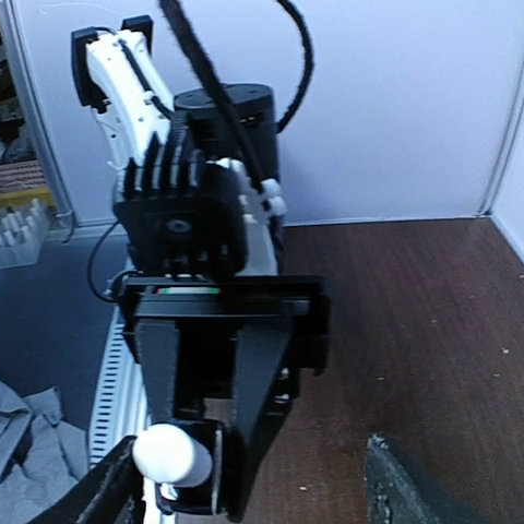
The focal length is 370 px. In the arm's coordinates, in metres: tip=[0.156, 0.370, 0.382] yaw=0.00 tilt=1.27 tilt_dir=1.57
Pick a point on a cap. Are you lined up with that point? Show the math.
Cap: at (171, 456)
Going straight down, the gripper lands at: (257, 486)
Error right in the picture: about -0.021 m
Error up in the picture: about -0.004 m
Picture right, in the arm's axes = (cos(yaw), sin(yaw)) = (cos(0.00), sin(0.00)) = (1.000, 0.000)
Picture up, in the arm's axes = (-sin(yaw), cos(yaw)) = (0.000, 1.000)
Move = error right * picture right + error up * picture up = -0.021 * (1.000, 0.000) + (-0.004) * (0.000, 1.000) = (-0.021, -0.004) m
Goal = tip + move = (0.156, 0.370) + (-0.021, -0.004) = (0.135, 0.366) m
Length of the move = sqrt((-0.021)^2 + (-0.004)^2) = 0.021 m
Lined up (within 0.02 m)? 0.021 >= 0.02, so no
